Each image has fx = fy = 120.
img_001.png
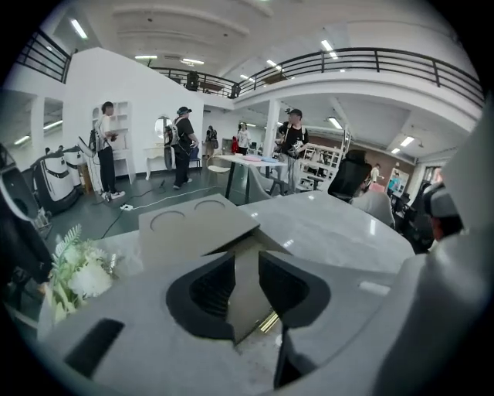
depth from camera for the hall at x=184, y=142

Around 1.83 m.

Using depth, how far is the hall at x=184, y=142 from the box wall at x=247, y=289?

Around 2.29 m.

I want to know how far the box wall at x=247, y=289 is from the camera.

Around 0.16 m.

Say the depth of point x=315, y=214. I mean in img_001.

Around 0.42 m.

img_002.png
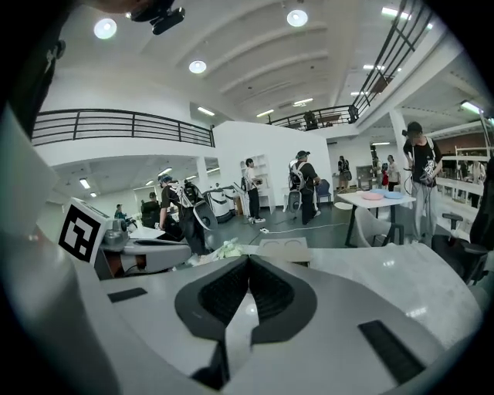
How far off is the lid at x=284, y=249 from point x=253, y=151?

Around 3.72 m.

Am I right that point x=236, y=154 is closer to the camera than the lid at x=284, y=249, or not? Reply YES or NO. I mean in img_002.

NO.

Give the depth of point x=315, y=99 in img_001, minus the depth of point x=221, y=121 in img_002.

-3.67 m.

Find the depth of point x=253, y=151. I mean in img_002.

Around 3.77 m.

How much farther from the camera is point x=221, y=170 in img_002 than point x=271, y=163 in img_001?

3.02 m.

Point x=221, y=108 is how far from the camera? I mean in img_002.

Around 4.97 m.

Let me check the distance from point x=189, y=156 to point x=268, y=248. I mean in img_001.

Around 2.29 m.

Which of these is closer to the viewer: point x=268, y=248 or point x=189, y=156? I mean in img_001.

Point x=268, y=248.

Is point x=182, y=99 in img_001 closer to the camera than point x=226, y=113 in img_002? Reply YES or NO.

YES.

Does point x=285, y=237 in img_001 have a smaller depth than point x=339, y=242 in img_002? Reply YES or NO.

YES.

